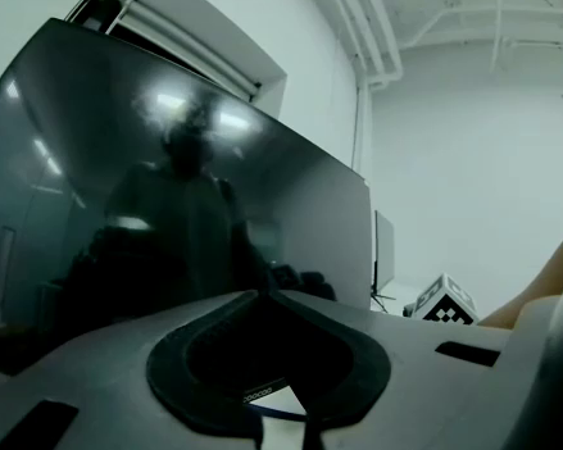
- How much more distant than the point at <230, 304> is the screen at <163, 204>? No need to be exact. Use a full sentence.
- Seen from the camera, the screen at <163, 204> lies further off than the point at <230, 304> by about 34 mm.
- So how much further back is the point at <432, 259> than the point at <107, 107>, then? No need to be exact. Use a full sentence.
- The point at <432, 259> sits deeper in the scene than the point at <107, 107>, by 1369 mm.
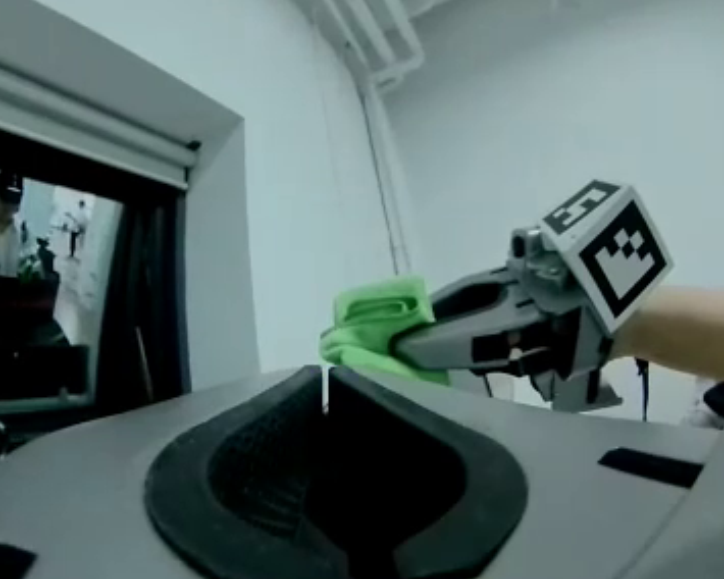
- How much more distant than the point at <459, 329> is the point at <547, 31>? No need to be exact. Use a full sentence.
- Seen from the camera, the point at <547, 31> lies further off than the point at <459, 329> by about 1308 mm.
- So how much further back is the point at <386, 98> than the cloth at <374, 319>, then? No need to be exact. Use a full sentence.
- The point at <386, 98> sits deeper in the scene than the cloth at <374, 319>, by 1713 mm.
